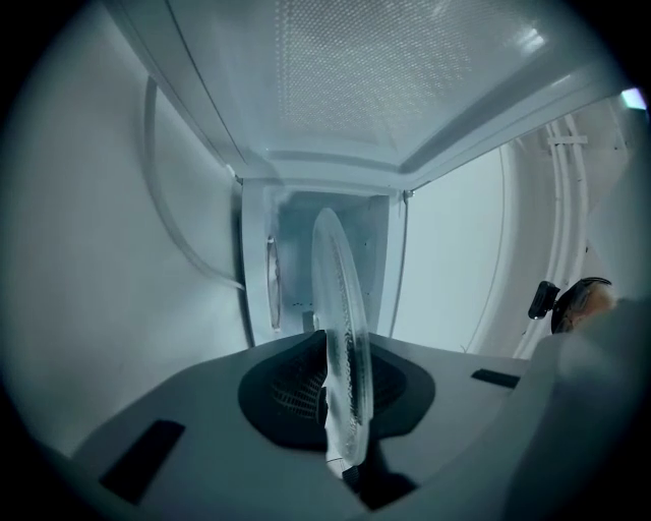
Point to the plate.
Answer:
[341,336]

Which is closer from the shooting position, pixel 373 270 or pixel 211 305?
pixel 211 305

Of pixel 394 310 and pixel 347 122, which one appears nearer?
pixel 347 122

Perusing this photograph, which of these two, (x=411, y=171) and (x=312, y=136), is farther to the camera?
(x=411, y=171)

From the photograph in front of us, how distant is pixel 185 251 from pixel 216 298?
0.074m

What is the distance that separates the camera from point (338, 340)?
0.098m

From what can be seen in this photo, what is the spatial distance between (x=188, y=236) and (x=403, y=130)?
0.675 ft

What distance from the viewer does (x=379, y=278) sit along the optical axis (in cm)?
24.0

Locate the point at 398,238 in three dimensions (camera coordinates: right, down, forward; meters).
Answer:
(0.108, -0.030, 0.222)

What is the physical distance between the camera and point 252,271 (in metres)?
0.197

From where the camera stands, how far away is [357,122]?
0.311 feet

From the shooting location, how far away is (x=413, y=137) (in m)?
0.104

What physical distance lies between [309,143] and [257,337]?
263 millimetres

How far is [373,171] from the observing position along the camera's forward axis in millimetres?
165

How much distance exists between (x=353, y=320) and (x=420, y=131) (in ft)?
0.508

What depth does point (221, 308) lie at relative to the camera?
167 mm

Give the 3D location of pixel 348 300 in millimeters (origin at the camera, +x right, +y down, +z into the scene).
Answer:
(12, 25, 89)

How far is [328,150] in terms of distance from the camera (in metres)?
0.132
